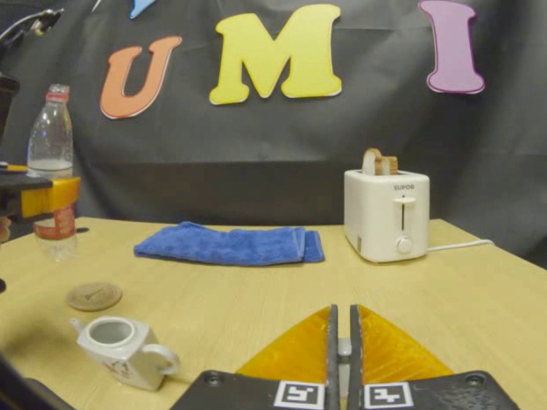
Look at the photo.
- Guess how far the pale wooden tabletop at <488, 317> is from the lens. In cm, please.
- Somewhere near 23.8 cm.
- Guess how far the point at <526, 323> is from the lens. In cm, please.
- Somewhere near 19.9 cm.
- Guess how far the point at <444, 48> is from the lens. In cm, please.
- Somewhere near 53.5 cm.
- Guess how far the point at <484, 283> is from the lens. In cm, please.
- Somewhere near 32.3 cm.
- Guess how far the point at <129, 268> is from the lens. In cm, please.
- Somewhere near 48.9 cm.
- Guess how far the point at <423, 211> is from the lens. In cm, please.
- Somewhere near 44.4 cm.
